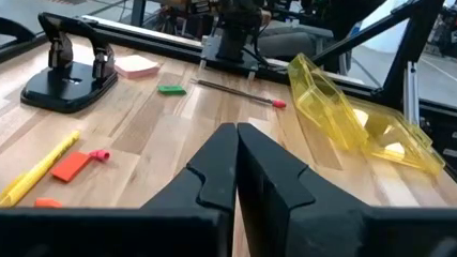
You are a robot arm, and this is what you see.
- lateral gap from the fingertips to the small pink eraser at (102, 155): 0.13m to the left
- the yellow marker lateral side vs the fingertips: left
- the small pink eraser at (102, 155) approach depth from the jaw tips: 0.24m
